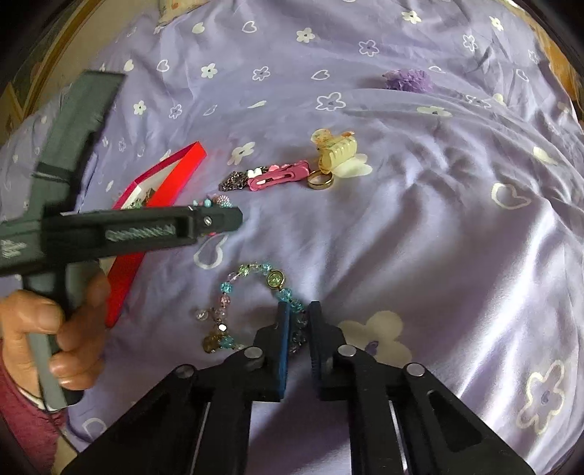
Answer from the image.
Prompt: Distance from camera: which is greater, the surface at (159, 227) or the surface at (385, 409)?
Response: The surface at (159, 227).

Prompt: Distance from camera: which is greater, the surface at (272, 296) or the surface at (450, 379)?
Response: The surface at (272, 296).

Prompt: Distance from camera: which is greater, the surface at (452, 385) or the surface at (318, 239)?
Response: The surface at (318, 239).

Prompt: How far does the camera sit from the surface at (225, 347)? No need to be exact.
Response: Approximately 11 centimeters.

